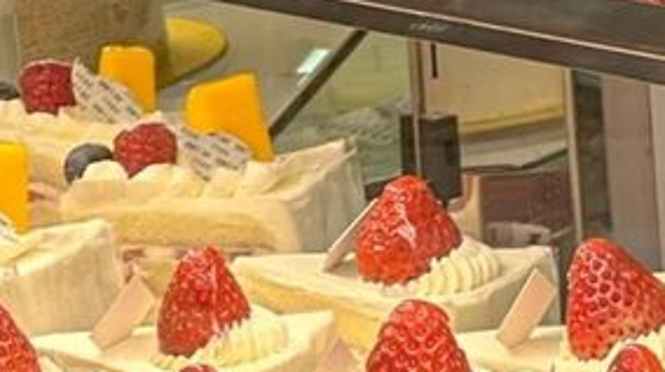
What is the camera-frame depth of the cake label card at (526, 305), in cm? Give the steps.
Edge pixels: (550, 273), (506, 350)
Actual size across the view ≈ 6.4 cm
Size in the image = sqrt((550 - 506)^2 + (350 - 273)^2) = 89 px
Focal length ≈ 3620 px
Depth = focal length * actual size / size in the image = 3620 * 6.4 / 89 = 260.3 cm
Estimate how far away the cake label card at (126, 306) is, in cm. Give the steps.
Edge pixels: (146, 280), (97, 348)
Actual size across the view ≈ 6.3 cm
Size in the image = sqrt((146 - 97)^2 + (348 - 280)^2) = 84 px
Depth = focal length * actual size / size in the image = 3620 * 6.3 / 84 = 271.5 cm
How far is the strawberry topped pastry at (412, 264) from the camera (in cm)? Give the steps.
Edge pixels: (235, 268), (553, 284)
Actual size across the view ≈ 23.8 cm
Size in the image = sqrt((553 - 235)^2 + (284 - 268)^2) = 318 px
Depth = focal length * actual size / size in the image = 3620 * 23.8 / 318 = 270.9 cm
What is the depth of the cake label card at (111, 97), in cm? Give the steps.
Edge pixels: (72, 73), (146, 116)
Actual size across the view ≈ 7.3 cm
Size in the image = sqrt((146 - 72)^2 + (116 - 73)^2) = 86 px
Depth = focal length * actual size / size in the image = 3620 * 7.3 / 86 = 307.3 cm
